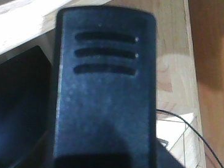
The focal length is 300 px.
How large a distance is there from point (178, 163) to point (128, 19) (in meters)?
0.043

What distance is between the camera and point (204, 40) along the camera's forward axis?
712 mm

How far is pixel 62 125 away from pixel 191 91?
66.4 cm

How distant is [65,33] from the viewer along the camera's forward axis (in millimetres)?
80

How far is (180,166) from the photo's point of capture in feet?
0.278

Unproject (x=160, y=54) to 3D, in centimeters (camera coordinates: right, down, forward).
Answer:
(11.2, -6.8, 70.7)

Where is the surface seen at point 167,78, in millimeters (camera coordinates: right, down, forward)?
(131, -14, 727)

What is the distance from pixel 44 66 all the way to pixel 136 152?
68.1 centimetres

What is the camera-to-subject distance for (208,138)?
851 mm

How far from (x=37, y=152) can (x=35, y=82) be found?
0.639 meters

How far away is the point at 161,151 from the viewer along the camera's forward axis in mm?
94

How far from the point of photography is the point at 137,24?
0.279 feet

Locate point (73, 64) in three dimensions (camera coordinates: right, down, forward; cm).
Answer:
(-1.0, -0.5, 8.0)

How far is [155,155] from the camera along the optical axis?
0.283 feet

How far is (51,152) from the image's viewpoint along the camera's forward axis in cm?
7.8

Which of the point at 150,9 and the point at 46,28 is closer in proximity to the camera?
the point at 46,28

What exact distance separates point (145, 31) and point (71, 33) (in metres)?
0.021

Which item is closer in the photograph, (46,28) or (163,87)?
(46,28)

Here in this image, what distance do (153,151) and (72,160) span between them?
2.4cm

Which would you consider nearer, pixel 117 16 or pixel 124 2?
pixel 117 16

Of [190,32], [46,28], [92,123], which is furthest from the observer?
[190,32]

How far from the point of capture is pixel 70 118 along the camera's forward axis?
0.257ft

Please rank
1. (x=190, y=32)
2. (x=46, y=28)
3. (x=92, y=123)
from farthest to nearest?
(x=190, y=32)
(x=46, y=28)
(x=92, y=123)
